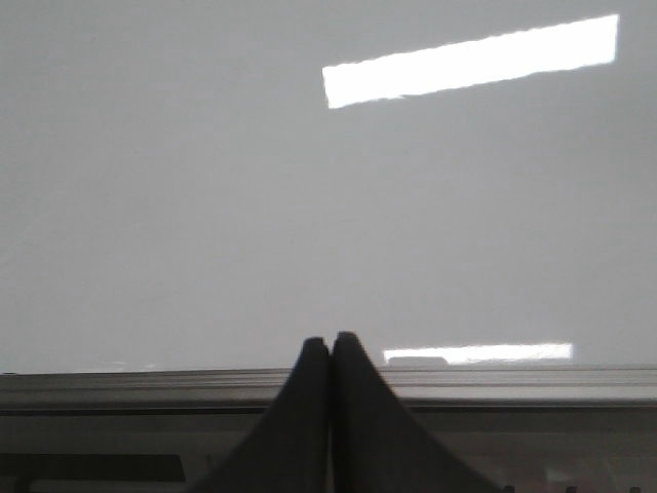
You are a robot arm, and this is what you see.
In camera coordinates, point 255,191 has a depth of 0.33 metres.
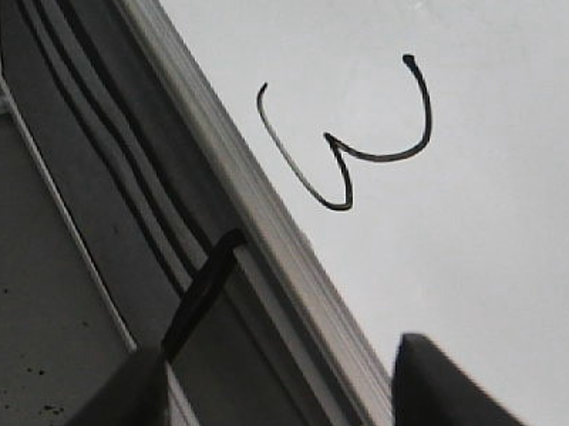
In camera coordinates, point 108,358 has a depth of 1.12 metres.
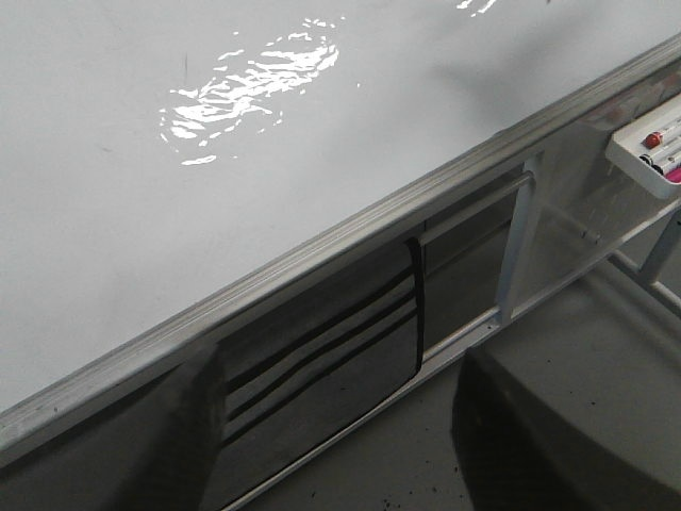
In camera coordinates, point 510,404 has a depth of 0.09 metres.
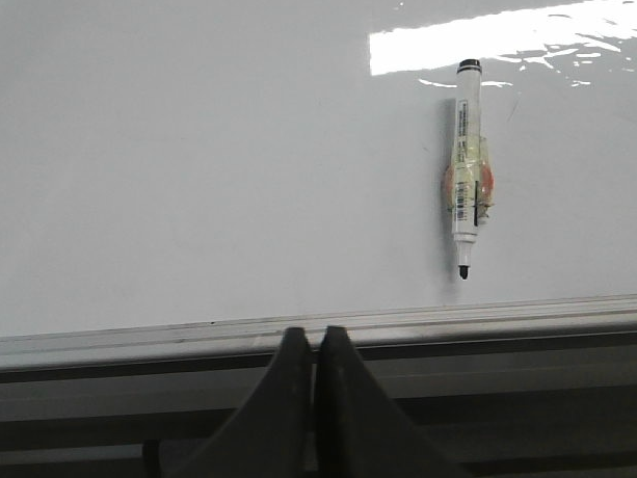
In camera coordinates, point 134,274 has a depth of 0.33 metres.
